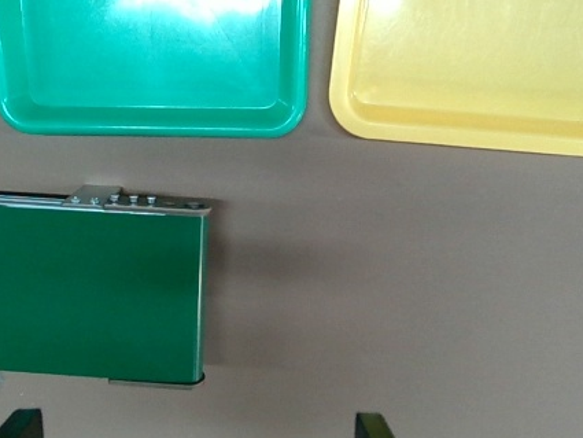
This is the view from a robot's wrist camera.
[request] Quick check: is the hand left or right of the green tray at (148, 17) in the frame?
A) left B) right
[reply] B)
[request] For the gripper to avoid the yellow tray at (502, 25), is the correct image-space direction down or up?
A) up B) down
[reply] B)
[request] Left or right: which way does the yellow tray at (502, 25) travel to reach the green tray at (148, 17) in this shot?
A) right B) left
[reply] B)
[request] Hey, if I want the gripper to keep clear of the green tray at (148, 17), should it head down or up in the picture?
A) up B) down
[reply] B)
